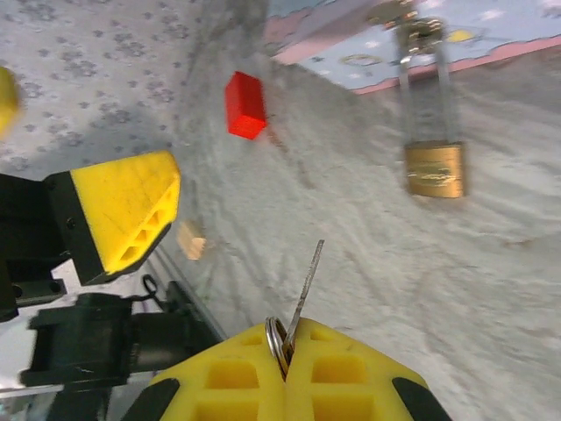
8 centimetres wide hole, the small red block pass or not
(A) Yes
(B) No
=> (A) Yes
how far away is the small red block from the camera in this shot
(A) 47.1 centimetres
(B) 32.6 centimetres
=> (B) 32.6 centimetres
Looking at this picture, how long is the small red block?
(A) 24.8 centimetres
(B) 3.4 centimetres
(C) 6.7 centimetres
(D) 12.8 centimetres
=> (C) 6.7 centimetres
